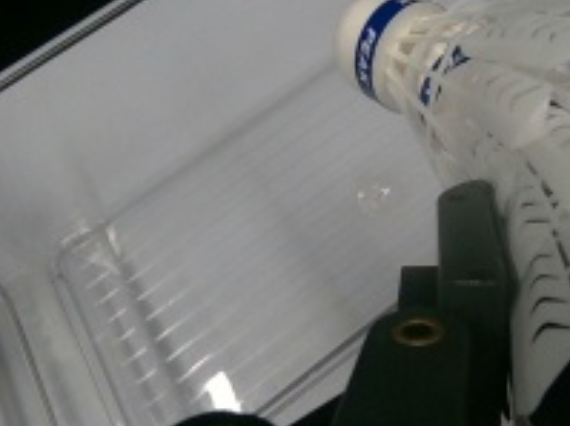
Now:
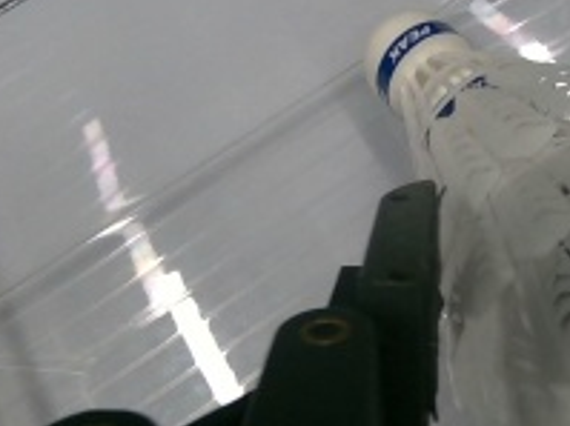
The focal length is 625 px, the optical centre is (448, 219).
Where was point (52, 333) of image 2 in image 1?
[135, 232]
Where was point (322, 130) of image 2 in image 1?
[307, 98]
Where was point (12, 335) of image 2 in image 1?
[109, 237]
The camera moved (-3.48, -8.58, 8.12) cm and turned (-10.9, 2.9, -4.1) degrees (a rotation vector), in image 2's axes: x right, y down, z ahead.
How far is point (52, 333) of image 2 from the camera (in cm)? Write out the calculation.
Same point in image 1: (135, 232)
Lens distortion: small
Corrected for the turn = (135, 232) rotated by (10.9, -2.9, 4.1) degrees = (92, 86)
Parallax in y = 86 - 333 = -247 px
Pixels from centre = 86 - 219 = -133 px
Depth = (focal length * move down - pixels from centre * move ahead) / parallax = (625 * (-8.58) - (-133) * 8.12) / (-247) = (-5362.5 - (-1079.96)) / (-247) = -4282.54 / (-247) = 17.3 cm
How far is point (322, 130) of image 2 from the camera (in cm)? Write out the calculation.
Same point in image 1: (307, 98)
Lens distortion: small
Corrected for the turn = (307, 98) rotated by (10.9, -2.9, 4.1) degrees = (278, -46)
Parallax in y = -46 - 130 = -176 px
Pixels from centre = -46 - 219 = -265 px
Depth = (focal length * move down - pixels from centre * move ahead) / parallax = (625 * (-8.58) - (-265) * 8.12) / (-176) = (-5362.5 - (-2151.8)) / (-176) = -3210.7 / (-176) = 18.2 cm
